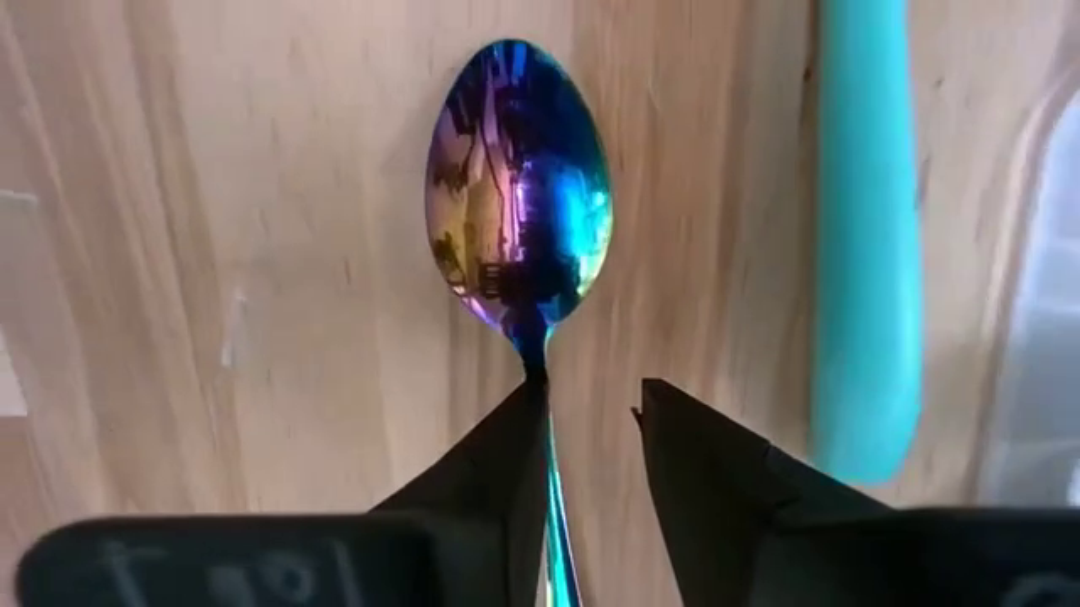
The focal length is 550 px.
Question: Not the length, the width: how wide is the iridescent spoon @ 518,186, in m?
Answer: about 0.035m

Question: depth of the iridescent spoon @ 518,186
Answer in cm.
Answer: about 9.9cm

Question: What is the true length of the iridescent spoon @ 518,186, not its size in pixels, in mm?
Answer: about 59mm

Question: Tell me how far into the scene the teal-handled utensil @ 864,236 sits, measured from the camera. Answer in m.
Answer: about 0.104m

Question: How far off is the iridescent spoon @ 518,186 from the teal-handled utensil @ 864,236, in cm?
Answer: about 6.6cm

